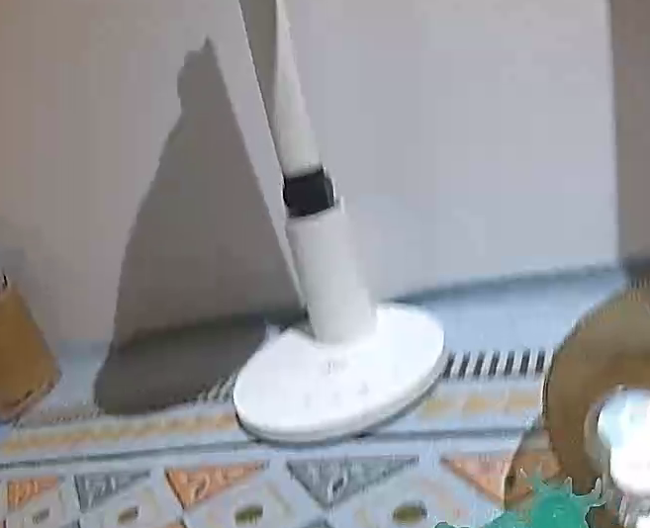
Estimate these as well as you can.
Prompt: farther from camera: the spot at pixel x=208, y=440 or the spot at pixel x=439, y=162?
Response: The spot at pixel x=439, y=162

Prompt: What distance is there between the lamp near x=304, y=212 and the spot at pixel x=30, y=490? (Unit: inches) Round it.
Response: 11 inches

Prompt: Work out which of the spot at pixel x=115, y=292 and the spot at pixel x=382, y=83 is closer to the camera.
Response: The spot at pixel x=382, y=83

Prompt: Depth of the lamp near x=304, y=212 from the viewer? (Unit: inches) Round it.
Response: 17 inches

